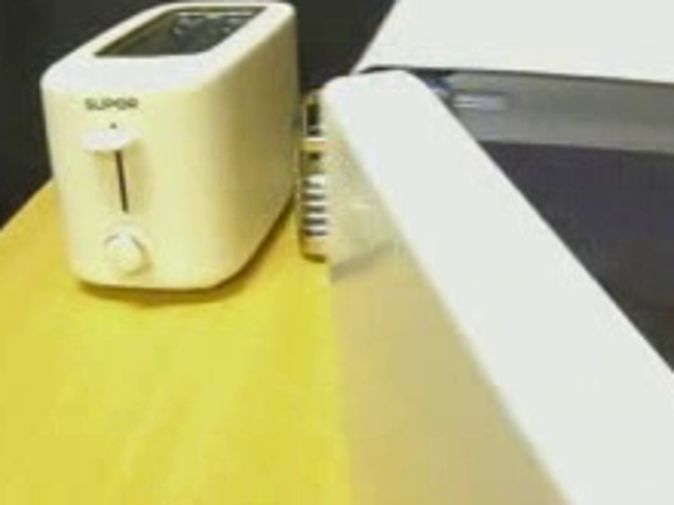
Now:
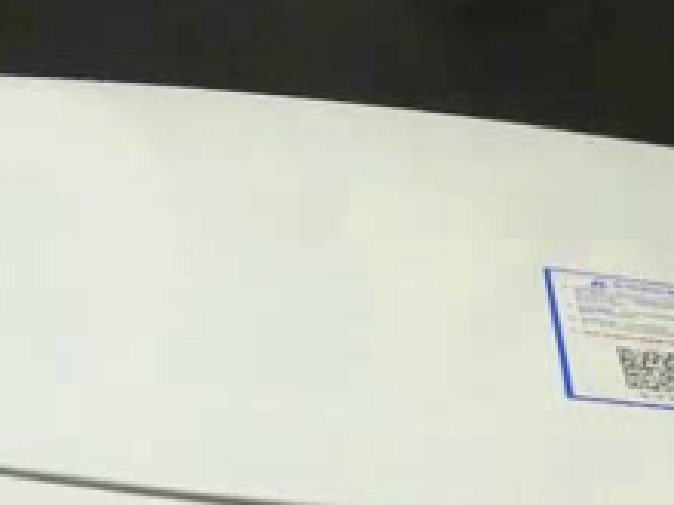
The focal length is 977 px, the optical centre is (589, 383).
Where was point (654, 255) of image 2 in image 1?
out of view
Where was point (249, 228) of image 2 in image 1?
out of view
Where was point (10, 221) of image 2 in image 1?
out of view
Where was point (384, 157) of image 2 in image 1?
out of view
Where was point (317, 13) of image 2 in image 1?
out of view
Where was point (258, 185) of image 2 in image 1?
out of view
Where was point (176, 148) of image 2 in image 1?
out of view
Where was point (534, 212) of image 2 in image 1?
out of view
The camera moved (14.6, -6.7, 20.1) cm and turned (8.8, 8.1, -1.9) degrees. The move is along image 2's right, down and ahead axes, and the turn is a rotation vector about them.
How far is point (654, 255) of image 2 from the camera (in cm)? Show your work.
Same point in image 1: out of view, so can't triangulate
Estimated depth ≈ 23.4 cm
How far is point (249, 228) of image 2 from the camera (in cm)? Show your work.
Same point in image 1: out of view, so can't triangulate
Estimated depth ≈ 20.2 cm
